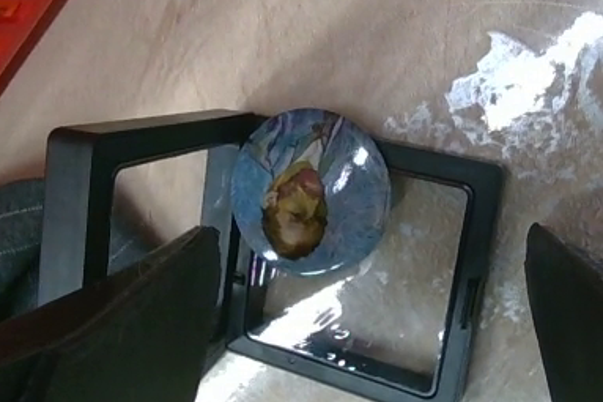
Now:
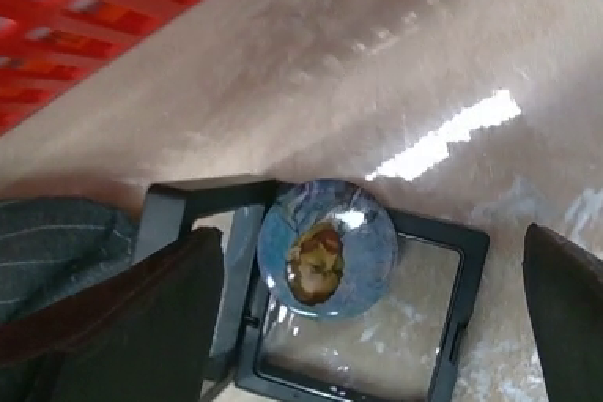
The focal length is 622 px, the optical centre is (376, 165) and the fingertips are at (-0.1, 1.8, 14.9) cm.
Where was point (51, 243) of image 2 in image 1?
[8, 231]
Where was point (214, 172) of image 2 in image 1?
[155, 114]
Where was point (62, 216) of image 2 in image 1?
[16, 202]
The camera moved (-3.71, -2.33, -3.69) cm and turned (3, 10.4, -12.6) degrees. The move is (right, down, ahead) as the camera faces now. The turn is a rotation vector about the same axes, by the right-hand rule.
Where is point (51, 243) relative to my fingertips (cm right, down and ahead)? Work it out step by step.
Same point in image 1: (8, 231)
Lens distortion: small
With the camera's turn undone = (8, 231) rotated by (-3, -10.4, 12.6) degrees = (-177, 168)
Shift in x = -177 − 51 = -228 px
Pixels from centre = -177 − 376 = -553 px
Depth = (focal length × move right − pixels from centre × move ahead) ÷ shift = (622 × (-3.71) − (-553) × (-3.69)) ÷ (-228) = (-2307.62 − 2040.57) ÷ (-228) = -4348.19 ÷ (-228) = 19.1 cm
Right of the camera = (x − centre x) × depth ÷ focal length = (51 − 376) × 19.1 ÷ 622 = -10.0 cm
Down from the camera = (y − centre y) × depth ÷ focal length = (243 − 165) × 19.1 ÷ 622 = 2.4 cm
Offset = (right, down, depth) − fingertips = (-10.0, 2.4, 19.1) − (-0.1, 1.8, 14.9) = (-9.9, 0.6, 4.2) cm
Between the fingers? no
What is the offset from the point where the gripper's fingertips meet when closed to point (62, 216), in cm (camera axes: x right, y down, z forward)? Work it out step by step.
Same point in image 1: (16, 202)
Lens distortion: small
With the camera's turn undone = (16, 202) rotated by (-3, -10.4, 12.6) degrees = (-157, 138)
Shift in x = -157 − 62 = -219 px
Pixels from centre = -157 − 376 = -533 px
Depth = (focal length × move right − pixels from centre × move ahead) ÷ shift = (622 × (-3.71) − (-533) × (-3.69)) ÷ (-219) = (-2307.62 − 1966.77) ÷ (-219) = -4274.39 ÷ (-219) = 19.5 cm
Right of the camera = (x − centre x) × depth ÷ focal length = (62 − 376) × 19.5 ÷ 622 = -9.8 cm
Down from the camera = (y − centre y) × depth ÷ focal length = (216 − 165) × 19.5 ÷ 622 = 1.6 cm
Offset = (right, down, depth) − fingertips = (-9.8, 1.6, 19.5) − (-0.1, 1.8, 14.9) = (-9.7, -0.2, 4.6) cm
Between the fingers? no
